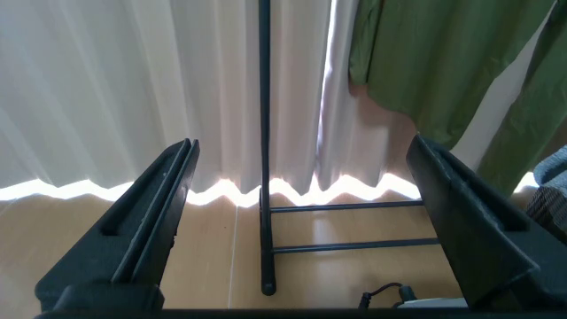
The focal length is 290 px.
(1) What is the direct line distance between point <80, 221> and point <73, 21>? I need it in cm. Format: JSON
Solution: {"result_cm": 67.2}
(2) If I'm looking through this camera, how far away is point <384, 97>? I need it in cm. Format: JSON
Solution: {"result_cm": 77.5}
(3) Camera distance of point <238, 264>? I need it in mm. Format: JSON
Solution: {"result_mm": 891}
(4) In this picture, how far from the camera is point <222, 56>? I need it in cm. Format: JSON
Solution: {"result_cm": 80.5}
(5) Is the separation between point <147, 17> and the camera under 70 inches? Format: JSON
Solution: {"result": true}
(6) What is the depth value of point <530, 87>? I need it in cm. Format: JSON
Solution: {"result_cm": 50.4}
